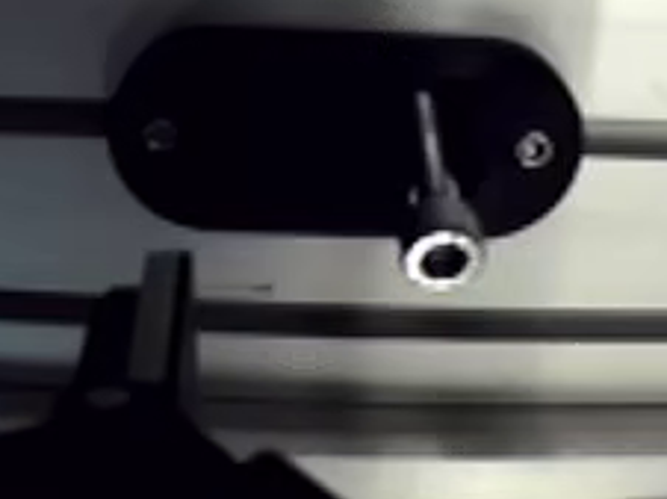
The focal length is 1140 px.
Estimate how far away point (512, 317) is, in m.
0.276
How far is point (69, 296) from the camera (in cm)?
27.4
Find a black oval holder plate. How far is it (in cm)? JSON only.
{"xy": [264, 128], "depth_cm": 24.1}
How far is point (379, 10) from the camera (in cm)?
24.3
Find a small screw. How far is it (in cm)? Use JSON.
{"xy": [532, 149], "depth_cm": 24.3}
